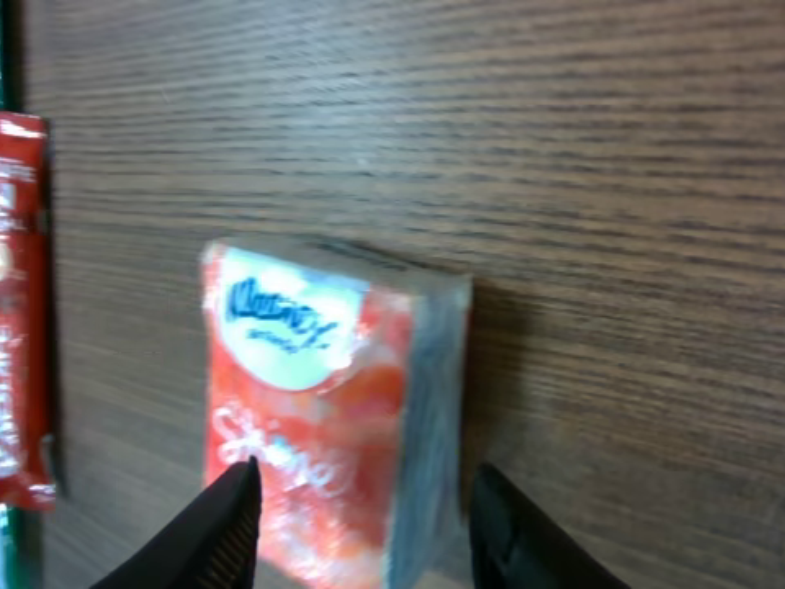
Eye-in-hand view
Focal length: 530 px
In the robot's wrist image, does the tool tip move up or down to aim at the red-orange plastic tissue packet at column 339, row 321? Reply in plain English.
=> Looks like up.
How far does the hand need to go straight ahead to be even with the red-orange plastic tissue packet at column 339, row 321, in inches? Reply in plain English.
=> Approximately 0.5 inches.
